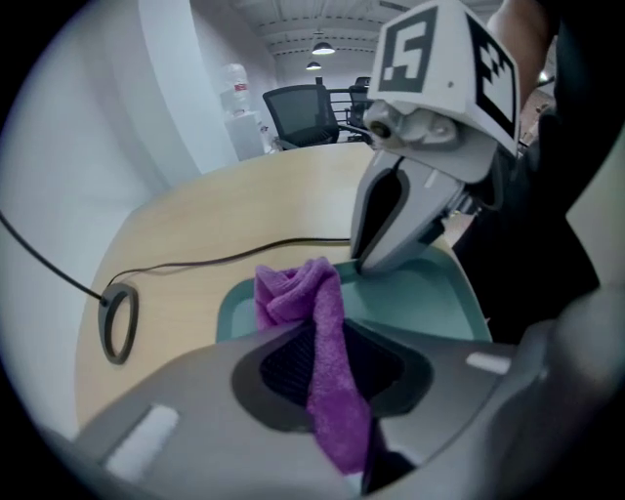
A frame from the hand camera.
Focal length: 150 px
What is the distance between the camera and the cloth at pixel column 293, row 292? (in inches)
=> 4.5 in
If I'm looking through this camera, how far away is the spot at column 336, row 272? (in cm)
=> 12.8 cm
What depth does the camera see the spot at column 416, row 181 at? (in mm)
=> 79 mm
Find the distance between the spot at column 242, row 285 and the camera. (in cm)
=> 13.4 cm
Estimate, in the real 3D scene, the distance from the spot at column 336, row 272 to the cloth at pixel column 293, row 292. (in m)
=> 0.041 m
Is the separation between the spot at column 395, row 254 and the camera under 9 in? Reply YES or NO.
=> YES
